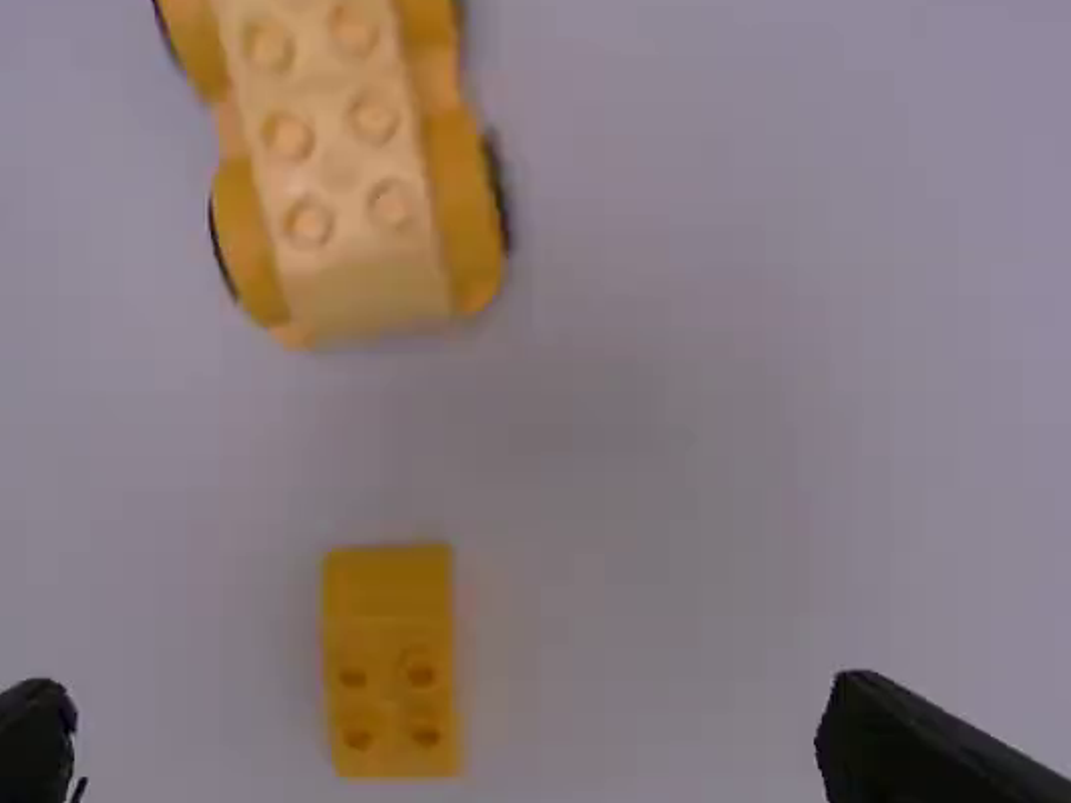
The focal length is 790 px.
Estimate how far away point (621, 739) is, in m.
0.20
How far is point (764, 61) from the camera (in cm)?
16.2
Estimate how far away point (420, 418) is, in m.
0.18
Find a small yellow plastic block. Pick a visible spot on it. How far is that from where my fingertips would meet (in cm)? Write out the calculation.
Where the fingertips would meet: at (452, 721), depth ~ 9.5 cm
Small yellow plastic block: at (388, 635), depth ~ 16.9 cm
Forward = object depth - fingertip depth = 16.9 - 9.5 = 7.4 cm
Right of the fingertips ~ -1.3 cm
Down from the fingertips ~ 0.9 cm
Distance = sqrt(forward**2 + right**2 + down**2) = sqrt(7.4**2 + (-1.3)**2 + 0.9**2) = 7.6 cm
